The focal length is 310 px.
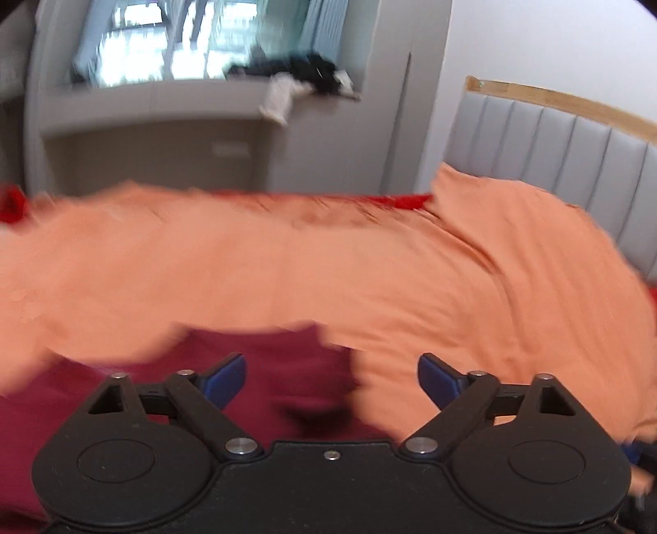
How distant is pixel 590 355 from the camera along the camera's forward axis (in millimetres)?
307

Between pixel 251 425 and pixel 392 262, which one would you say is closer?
pixel 251 425

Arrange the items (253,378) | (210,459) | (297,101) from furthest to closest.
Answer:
(297,101) → (253,378) → (210,459)

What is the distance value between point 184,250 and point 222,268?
0.076 metres

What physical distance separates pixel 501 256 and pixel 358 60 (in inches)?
65.15

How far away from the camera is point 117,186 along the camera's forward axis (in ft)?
5.252

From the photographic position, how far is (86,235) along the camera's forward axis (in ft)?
1.324

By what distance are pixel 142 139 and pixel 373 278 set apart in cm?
194.2

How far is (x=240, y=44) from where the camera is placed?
1922 mm

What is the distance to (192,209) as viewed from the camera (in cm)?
54.4

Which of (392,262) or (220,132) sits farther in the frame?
(220,132)

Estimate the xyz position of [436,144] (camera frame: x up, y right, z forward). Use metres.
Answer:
(0.891, 0.681, 1.813)

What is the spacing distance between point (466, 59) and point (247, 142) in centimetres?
155.7

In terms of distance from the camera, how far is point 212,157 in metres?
1.844

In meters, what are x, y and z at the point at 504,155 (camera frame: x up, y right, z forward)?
(0.541, 0.745, 1.109)

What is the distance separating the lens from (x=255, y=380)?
23.9 centimetres

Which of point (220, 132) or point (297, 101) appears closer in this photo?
point (297, 101)

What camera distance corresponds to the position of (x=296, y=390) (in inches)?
9.24

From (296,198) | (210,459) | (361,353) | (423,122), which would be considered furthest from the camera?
(423,122)

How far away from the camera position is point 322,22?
155.3 centimetres

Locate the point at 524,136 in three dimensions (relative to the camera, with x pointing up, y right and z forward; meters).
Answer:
(0.598, 0.799, 0.996)

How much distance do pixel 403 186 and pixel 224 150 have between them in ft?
4.100
